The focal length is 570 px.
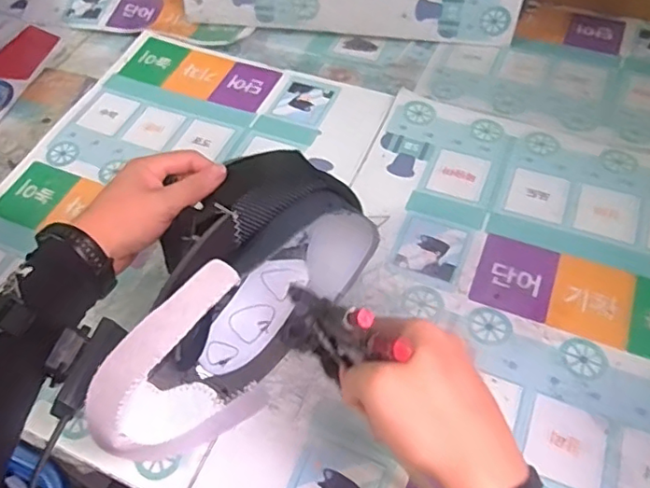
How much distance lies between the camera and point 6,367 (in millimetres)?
371

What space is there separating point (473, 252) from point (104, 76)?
0.555 meters

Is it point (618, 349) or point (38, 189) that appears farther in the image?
point (38, 189)

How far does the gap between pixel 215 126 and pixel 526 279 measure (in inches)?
16.29

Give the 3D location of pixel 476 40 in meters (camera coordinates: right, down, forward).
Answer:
(0.213, -0.287, 0.809)

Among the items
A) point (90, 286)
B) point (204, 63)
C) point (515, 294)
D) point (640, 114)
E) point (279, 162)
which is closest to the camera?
point (90, 286)

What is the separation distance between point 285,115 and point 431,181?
8.28 inches

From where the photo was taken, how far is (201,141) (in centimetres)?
70.5

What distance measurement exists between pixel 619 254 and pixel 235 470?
427mm

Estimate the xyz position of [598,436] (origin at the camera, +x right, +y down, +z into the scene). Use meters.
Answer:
(0.226, 0.160, 0.485)

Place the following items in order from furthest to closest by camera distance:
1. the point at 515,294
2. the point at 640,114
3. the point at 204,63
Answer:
the point at 204,63 > the point at 640,114 > the point at 515,294

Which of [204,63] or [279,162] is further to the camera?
[204,63]

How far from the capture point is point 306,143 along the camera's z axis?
0.699 metres

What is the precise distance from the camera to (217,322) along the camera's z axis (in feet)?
1.640

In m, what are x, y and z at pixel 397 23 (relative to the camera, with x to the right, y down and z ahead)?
(0.102, -0.312, 0.808)

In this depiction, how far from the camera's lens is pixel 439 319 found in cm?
55.1

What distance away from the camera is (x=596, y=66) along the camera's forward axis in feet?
2.536

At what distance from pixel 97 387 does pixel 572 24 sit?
797mm

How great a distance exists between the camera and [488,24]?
2.584ft

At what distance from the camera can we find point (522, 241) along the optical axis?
0.605m

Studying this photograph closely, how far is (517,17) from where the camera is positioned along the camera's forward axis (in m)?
0.780

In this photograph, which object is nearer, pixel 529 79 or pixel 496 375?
pixel 496 375

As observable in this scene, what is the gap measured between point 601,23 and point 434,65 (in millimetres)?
257
